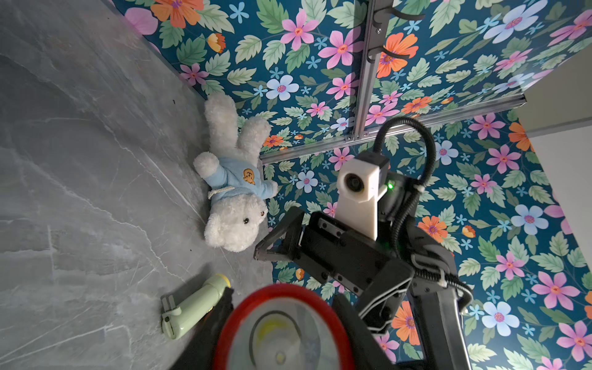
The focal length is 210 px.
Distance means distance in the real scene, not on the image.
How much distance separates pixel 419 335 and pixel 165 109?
0.512 m

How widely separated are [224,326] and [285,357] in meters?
0.022

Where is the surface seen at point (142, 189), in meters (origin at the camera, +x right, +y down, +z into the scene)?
(-0.203, 0.004, 0.292)

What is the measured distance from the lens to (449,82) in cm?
57.6

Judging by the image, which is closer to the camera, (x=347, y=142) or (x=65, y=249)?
(x=65, y=249)

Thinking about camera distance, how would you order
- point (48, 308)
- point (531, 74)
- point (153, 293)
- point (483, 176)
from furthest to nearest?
1. point (483, 176)
2. point (531, 74)
3. point (153, 293)
4. point (48, 308)

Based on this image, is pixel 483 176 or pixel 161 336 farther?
pixel 483 176

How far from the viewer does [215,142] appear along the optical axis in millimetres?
434

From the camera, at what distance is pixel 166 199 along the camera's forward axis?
1.093 feet

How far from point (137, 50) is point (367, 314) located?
17.90 inches

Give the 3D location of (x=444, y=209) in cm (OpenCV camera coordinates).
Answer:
(55.5, 7.7, 72.4)

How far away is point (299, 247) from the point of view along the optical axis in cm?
25.3

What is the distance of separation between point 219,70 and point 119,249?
14.71 inches

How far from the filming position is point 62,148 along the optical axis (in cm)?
20.9

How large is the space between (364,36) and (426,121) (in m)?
0.508

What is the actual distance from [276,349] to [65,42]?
0.353 meters

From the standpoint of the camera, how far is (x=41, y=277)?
0.180m

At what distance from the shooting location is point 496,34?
44.2 cm

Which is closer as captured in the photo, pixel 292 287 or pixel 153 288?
pixel 292 287

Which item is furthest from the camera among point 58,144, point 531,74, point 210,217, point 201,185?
point 531,74

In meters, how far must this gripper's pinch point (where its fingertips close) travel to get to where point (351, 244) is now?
0.139

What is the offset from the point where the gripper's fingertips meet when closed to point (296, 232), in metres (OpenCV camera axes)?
(0.012, 0.002, 0.156)

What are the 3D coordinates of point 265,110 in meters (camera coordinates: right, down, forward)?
(-0.061, -0.208, 0.605)

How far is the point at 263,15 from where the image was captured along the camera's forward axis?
358mm

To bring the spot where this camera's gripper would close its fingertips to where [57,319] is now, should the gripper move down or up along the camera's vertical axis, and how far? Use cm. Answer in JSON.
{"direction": "down", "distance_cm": 6.2}

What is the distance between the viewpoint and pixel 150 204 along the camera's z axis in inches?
11.86

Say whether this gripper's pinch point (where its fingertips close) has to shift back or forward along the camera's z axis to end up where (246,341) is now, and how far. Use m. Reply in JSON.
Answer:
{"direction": "back", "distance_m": 0.030}
